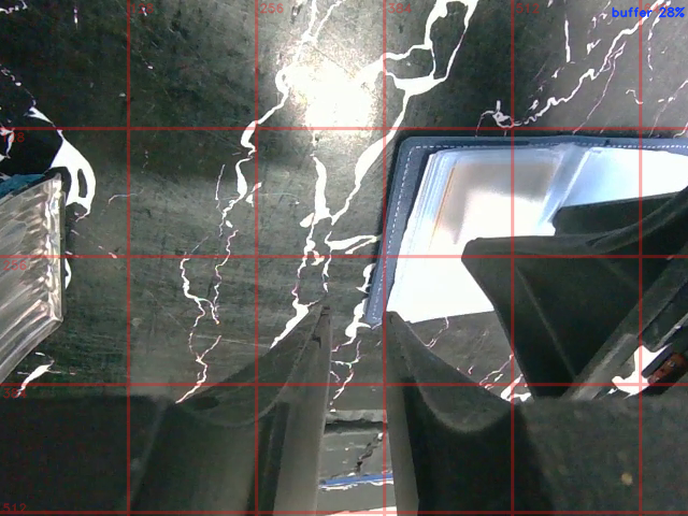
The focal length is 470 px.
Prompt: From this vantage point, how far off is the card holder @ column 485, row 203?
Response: I'd say 21.0 cm.

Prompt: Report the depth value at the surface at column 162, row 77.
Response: Close to 14.7 cm.

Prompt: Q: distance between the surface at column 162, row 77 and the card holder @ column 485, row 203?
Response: Around 14.0 cm.

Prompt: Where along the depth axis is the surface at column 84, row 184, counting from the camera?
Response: It's roughly 16.1 cm from the lens.

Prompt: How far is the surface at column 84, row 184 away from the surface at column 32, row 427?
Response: Just about 15.0 cm.

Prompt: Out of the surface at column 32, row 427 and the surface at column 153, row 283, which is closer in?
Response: That's the surface at column 32, row 427.

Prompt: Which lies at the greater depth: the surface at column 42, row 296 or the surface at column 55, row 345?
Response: It's the surface at column 55, row 345.

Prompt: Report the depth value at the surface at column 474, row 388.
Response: Approximately 8.3 cm.

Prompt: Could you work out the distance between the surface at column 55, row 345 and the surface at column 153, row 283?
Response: Estimated: 5.3 cm.

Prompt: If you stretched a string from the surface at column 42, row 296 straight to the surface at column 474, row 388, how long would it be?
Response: roughly 15.4 cm

